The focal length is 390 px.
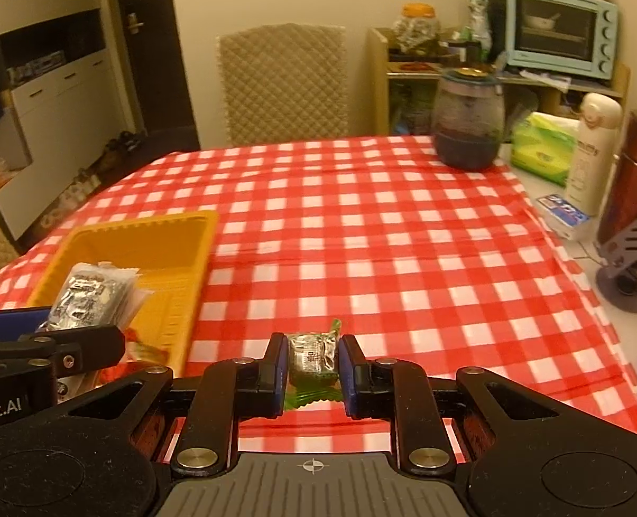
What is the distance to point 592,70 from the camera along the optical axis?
1030 mm

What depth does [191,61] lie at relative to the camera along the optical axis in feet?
4.61

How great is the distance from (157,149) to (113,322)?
313.0 centimetres

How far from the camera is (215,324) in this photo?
0.41m

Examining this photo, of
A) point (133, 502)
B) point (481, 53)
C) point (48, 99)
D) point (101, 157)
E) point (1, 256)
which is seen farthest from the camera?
point (101, 157)

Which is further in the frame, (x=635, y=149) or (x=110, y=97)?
(x=110, y=97)

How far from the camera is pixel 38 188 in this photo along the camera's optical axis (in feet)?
6.59

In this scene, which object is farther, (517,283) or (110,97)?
(110,97)

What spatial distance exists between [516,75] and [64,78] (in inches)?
107.09

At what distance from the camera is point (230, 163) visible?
0.74m

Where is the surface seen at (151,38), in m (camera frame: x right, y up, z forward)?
(-1.392, 1.840, 2.723)

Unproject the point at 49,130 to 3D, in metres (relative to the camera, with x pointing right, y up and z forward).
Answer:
(-1.767, 0.831, 2.056)

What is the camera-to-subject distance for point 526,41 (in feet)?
3.37

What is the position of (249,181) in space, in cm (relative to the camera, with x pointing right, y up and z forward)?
(-11.8, 13.1, 65.9)

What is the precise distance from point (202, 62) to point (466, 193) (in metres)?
1.28

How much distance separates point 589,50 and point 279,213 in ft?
4.19

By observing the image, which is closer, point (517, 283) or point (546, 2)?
point (517, 283)

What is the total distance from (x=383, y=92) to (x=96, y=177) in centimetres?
222.3

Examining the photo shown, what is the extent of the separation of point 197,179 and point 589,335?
0.66 metres

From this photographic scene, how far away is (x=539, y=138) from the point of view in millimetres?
607

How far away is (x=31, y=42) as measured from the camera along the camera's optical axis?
1.82 metres

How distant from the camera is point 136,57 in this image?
282.2 cm

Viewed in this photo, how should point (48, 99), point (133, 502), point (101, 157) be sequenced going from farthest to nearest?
1. point (101, 157)
2. point (48, 99)
3. point (133, 502)
